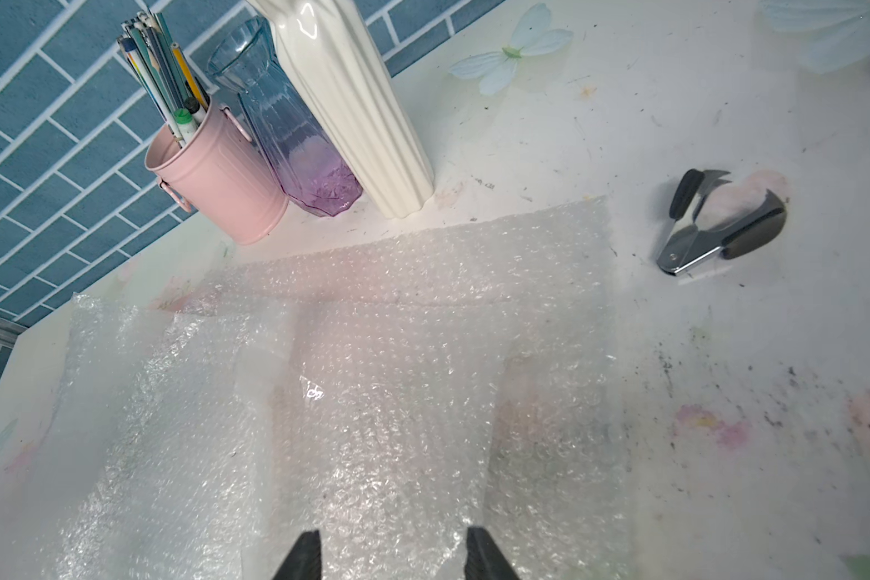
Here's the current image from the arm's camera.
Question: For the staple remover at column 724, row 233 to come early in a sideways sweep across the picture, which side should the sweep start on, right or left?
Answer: Right

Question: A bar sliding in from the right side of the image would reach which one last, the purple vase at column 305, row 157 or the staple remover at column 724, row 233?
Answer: The purple vase

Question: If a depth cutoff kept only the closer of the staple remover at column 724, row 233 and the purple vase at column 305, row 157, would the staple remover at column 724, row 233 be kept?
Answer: Yes

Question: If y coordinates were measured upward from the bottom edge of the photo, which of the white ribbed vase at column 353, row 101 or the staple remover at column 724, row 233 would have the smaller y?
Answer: The staple remover

